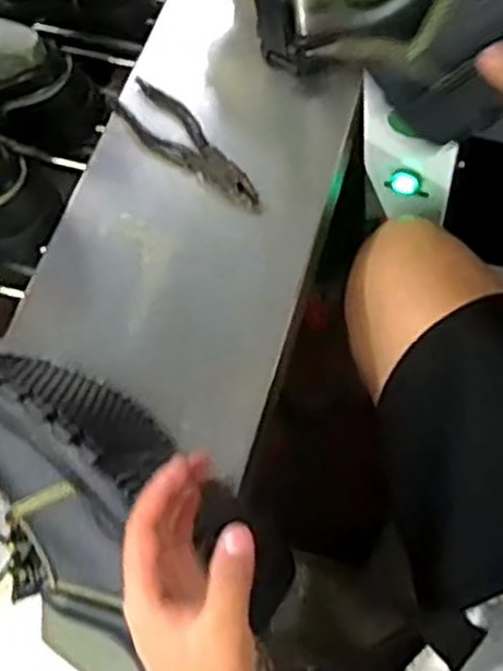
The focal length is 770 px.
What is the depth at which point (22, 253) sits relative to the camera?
77.6 centimetres

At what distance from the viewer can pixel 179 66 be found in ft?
2.633

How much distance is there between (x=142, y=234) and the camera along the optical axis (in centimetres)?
73.8

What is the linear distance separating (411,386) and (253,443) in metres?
0.146

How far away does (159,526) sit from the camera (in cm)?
45.3

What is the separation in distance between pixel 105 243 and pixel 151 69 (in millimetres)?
208

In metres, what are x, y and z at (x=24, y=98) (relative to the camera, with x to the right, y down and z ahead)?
(-0.222, -0.237, 0.756)

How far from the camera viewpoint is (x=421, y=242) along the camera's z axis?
26.97 inches

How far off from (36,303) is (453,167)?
1.389 ft

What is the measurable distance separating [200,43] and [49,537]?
519mm

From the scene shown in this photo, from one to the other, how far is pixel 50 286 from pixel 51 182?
125 mm

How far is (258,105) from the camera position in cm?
78.3

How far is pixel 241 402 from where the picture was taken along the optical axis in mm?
690

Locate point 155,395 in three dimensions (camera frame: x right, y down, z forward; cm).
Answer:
(-8.0, 4.5, 69.8)

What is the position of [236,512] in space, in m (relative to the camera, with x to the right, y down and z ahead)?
(-0.008, 0.130, 0.637)

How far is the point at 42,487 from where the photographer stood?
584 mm

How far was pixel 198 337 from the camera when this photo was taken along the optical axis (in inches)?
28.33
